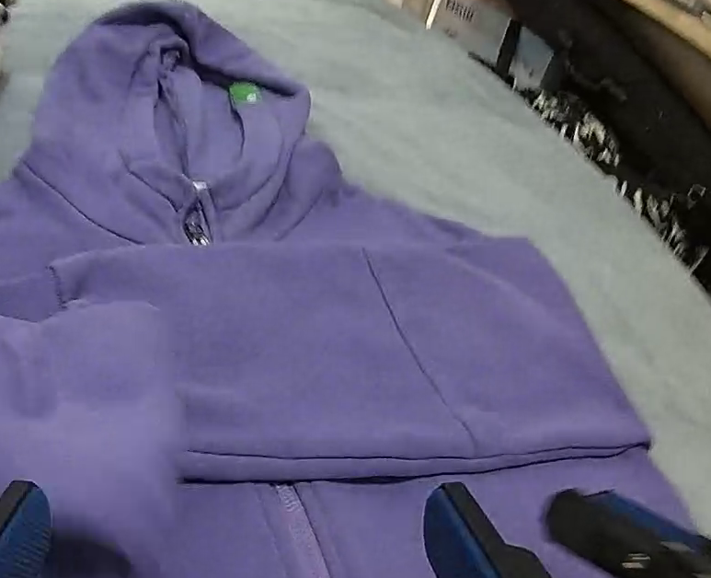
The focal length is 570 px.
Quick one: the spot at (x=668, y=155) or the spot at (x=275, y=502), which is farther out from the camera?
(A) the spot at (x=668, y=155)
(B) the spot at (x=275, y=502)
A
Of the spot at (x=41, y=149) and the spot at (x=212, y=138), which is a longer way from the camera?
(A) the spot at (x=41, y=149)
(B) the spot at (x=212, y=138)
B
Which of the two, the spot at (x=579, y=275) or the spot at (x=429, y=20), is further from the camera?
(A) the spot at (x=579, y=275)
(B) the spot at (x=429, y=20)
B
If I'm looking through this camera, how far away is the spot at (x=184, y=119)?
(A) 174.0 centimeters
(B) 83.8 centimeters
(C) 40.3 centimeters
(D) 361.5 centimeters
C
